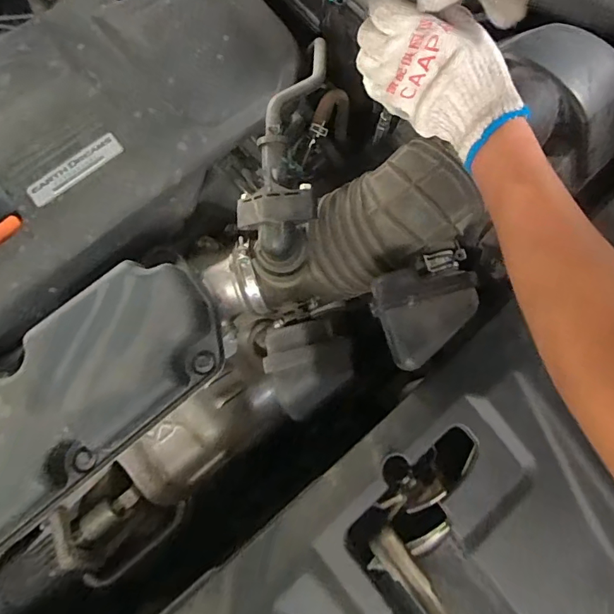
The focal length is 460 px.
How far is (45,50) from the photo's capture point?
0.450 metres

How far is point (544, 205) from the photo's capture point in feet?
0.901

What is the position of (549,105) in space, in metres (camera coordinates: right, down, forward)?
(0.217, -0.180, 0.359)

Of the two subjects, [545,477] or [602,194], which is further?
[602,194]

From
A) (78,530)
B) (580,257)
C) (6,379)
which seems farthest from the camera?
(78,530)

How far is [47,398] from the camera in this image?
41.6 centimetres

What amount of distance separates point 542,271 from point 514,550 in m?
0.216

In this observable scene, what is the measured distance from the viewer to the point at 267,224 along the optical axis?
38.2cm

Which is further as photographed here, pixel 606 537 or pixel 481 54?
pixel 606 537

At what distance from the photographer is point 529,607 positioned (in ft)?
1.192

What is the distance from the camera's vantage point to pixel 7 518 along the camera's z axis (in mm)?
418

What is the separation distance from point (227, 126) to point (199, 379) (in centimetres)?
23.3

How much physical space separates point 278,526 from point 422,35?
377mm

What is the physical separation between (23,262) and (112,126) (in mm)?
144

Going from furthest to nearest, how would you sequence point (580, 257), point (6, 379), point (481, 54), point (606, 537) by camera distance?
point (6, 379) → point (606, 537) → point (481, 54) → point (580, 257)

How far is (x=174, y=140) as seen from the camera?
0.430 metres

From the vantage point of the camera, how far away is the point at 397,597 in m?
0.377

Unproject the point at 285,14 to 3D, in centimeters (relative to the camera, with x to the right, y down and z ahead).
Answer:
(-2.8, -36.8, 52.0)

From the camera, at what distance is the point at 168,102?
43.1 cm

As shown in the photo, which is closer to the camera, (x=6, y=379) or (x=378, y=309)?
(x=378, y=309)

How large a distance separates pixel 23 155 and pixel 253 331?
11.35 inches

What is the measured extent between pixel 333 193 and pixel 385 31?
6.30 inches

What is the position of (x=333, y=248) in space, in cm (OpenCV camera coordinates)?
(2.6, -5.7, 40.9)
